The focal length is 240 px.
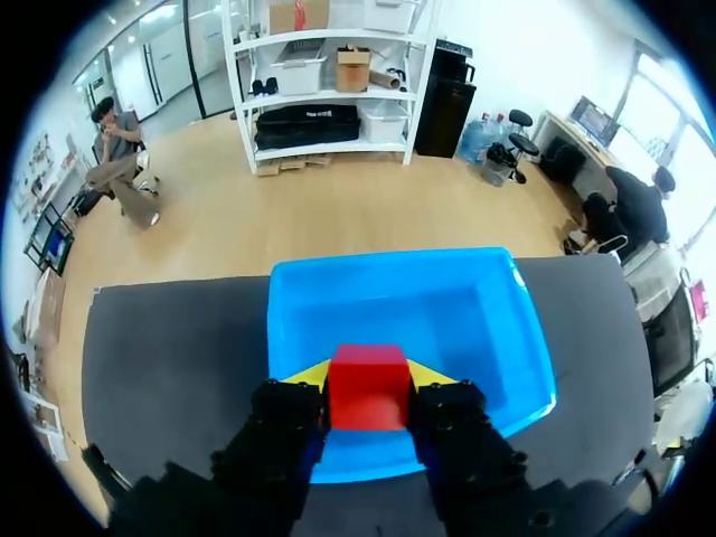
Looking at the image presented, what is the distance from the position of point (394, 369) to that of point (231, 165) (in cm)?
195.1

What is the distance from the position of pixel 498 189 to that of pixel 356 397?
192.6cm

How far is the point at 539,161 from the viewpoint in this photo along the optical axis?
6.230 feet

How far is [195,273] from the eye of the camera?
1001mm

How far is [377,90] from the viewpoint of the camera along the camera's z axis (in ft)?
3.449

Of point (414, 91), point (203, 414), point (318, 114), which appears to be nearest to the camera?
point (203, 414)

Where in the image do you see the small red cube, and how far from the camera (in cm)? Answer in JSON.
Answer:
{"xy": [368, 387], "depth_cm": 8.9}

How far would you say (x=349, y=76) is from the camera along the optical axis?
36.15 inches

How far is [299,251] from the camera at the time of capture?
44.04 inches

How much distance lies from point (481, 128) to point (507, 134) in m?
0.314

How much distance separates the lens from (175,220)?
116.2cm

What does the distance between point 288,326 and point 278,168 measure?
1.517 metres

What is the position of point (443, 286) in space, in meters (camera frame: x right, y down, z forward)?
(0.081, 0.014, 0.247)

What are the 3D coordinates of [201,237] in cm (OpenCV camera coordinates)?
(-97.3, -21.0, 111.4)

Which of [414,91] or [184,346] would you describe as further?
[414,91]

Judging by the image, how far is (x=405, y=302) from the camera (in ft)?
0.804

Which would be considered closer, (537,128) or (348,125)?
(348,125)

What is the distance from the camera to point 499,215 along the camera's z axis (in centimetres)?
140.7
